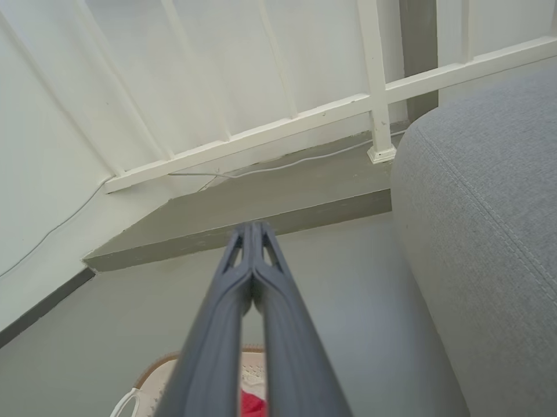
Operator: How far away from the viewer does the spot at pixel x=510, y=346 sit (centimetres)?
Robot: Approximately 22.2 centimetres.
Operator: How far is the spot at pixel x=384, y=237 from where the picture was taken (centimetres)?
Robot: It's about 68.4 centimetres away.
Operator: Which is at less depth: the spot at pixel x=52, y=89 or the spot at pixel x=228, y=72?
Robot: The spot at pixel x=52, y=89 sits closer.
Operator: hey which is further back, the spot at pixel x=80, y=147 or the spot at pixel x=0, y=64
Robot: The spot at pixel x=80, y=147 is farther.
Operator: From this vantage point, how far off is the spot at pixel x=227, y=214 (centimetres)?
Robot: I'd estimate 83.3 centimetres.
